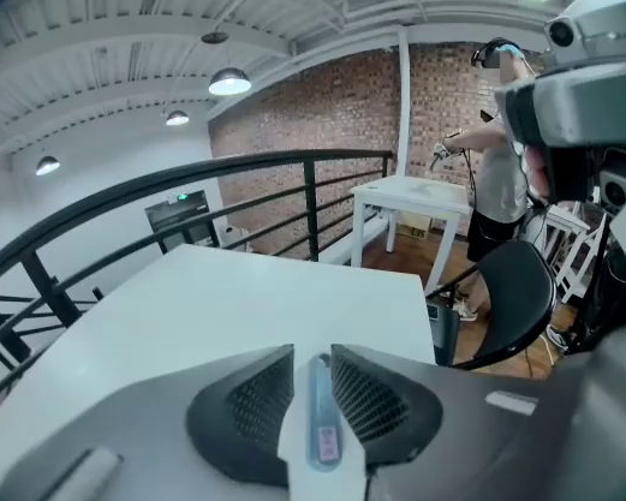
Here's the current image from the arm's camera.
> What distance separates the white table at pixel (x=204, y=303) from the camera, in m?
That's 0.262 metres.
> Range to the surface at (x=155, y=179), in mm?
The surface at (x=155, y=179) sits about 502 millimetres away.
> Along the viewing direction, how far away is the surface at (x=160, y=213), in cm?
Close to 423.2 centimetres.
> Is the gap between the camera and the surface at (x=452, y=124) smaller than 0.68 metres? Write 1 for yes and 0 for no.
0
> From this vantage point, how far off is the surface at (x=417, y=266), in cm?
Roughly 161.1 centimetres from the viewpoint.
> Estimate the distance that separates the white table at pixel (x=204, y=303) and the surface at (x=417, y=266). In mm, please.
The distance is about 1797 millimetres.
